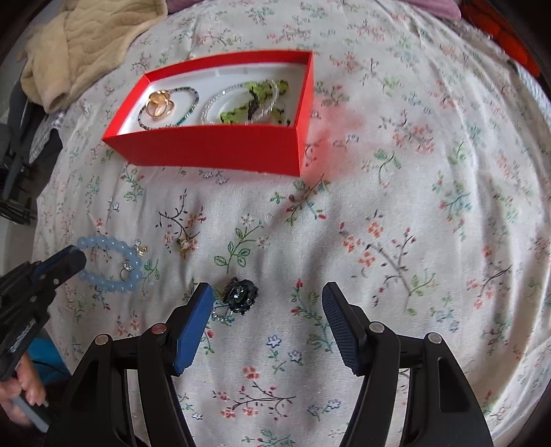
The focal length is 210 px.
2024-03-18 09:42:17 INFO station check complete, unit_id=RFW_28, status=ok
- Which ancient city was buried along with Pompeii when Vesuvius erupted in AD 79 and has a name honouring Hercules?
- Herculaneum
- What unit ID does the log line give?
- RFW_28
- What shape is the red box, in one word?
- rectangular
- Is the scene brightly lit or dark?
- brightly lit
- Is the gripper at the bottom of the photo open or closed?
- open
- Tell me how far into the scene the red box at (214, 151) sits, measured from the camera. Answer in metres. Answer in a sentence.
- The estimated depth of the red box at (214, 151) from the camera is 0.142m.
